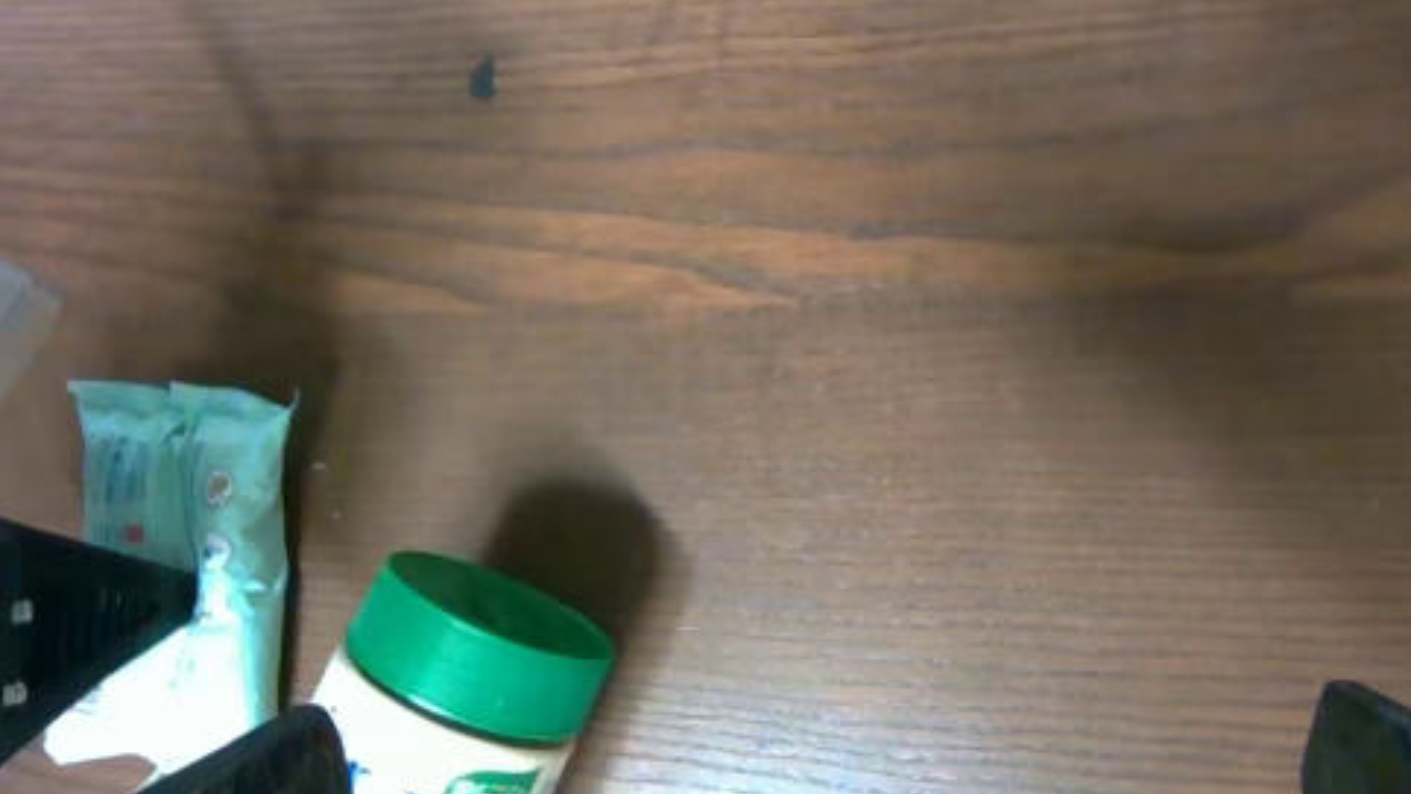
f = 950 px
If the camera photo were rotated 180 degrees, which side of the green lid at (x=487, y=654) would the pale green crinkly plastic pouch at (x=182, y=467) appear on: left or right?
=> right
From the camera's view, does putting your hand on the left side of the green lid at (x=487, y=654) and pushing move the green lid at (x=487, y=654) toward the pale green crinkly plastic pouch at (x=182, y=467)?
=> no
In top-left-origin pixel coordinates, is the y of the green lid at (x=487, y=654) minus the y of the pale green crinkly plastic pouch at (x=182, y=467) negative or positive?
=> positive
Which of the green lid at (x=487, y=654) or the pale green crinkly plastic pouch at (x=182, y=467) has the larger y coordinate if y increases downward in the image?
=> the green lid
